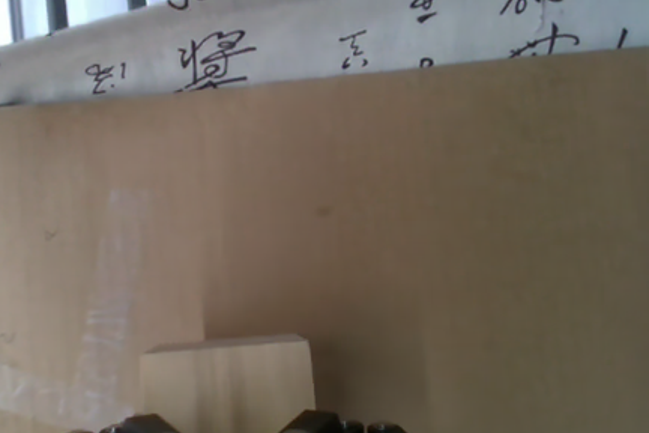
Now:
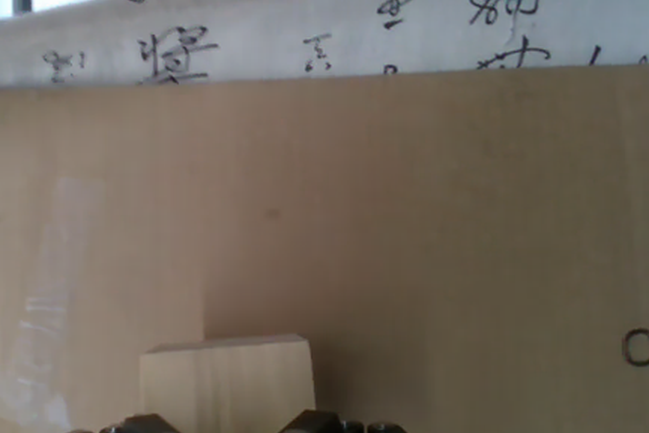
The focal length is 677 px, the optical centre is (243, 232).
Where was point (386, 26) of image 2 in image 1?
[420, 20]
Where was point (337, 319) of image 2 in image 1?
[394, 310]
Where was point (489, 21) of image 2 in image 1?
[518, 10]
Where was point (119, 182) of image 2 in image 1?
[170, 190]
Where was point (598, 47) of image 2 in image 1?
[625, 30]
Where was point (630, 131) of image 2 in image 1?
out of view
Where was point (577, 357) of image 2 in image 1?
[628, 330]
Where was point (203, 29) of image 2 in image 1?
[241, 33]
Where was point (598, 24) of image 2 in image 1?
[624, 7]
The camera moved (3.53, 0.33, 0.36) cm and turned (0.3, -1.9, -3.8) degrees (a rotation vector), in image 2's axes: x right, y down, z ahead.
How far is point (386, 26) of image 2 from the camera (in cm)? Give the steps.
Same point in image 1: (420, 20)
Lens distortion: small
Without the rotation = (420, 20) rotated by (-0.3, 1.9, 3.8) degrees = (458, 35)
Disparity in x = 458 - 386 = 72 px
Pixels from centre = 458 - 243 = 215 px
Depth = (focal length × move right - pixels from centre × move ahead) / disparity = (677 × 3.53 - 215 × 0.36) / 72 = (2389.81 - 77.4) / 72 = 2312.41 / 72 = 32.1 cm
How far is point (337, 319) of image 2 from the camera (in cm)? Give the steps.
Same point in image 1: (394, 310)
Lens distortion: small
Without the rotation = (394, 310) rotated by (-0.3, 1.9, 3.8) degrees = (412, 325)
Disparity in x = 412 - 337 = 75 px
Pixels from centre = 412 - 243 = 169 px
Depth = (focal length × move right - pixels from centre × move ahead) / disparity = (677 × 3.53 - 169 × 0.36) / 75 = (2389.81 - 60.84) / 75 = 2328.97 / 75 = 31.1 cm
